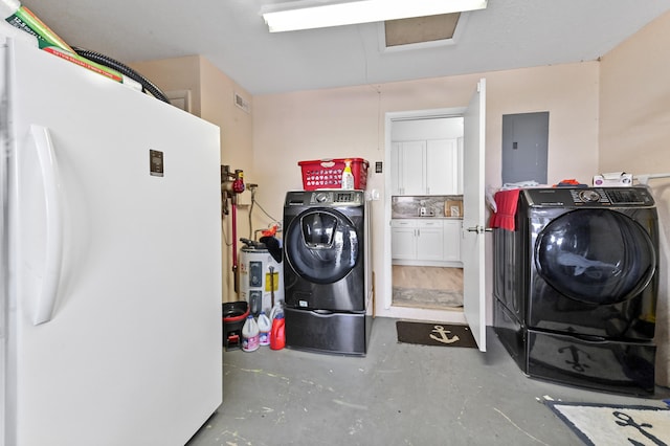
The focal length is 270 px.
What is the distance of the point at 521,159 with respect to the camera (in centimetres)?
239

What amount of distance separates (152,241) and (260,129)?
2.23m

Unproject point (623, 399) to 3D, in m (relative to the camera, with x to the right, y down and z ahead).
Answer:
(1.64, 1.00, 1.53)

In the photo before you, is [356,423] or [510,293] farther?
[510,293]

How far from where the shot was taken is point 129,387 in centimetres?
91

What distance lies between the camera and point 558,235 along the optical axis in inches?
64.7

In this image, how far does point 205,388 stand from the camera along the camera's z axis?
127cm

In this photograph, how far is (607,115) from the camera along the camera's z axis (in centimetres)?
216

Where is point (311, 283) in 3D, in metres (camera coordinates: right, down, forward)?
(-0.18, 0.45, 2.02)

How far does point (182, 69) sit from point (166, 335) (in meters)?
2.09

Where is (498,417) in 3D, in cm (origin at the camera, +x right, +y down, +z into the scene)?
(86, 102, 141)

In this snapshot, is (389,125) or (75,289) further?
(389,125)

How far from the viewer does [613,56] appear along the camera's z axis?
6.83 ft

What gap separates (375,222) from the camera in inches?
106

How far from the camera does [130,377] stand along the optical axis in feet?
3.00

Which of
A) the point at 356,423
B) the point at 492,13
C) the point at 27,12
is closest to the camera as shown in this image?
the point at 27,12

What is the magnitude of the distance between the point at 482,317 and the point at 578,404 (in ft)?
1.99

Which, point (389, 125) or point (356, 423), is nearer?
point (356, 423)

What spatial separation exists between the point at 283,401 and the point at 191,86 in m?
2.35

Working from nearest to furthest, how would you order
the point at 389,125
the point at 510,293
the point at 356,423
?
the point at 356,423
the point at 510,293
the point at 389,125

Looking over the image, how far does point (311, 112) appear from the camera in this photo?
282 centimetres

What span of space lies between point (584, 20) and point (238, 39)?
7.61ft

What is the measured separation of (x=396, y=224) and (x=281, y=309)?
10.8 ft
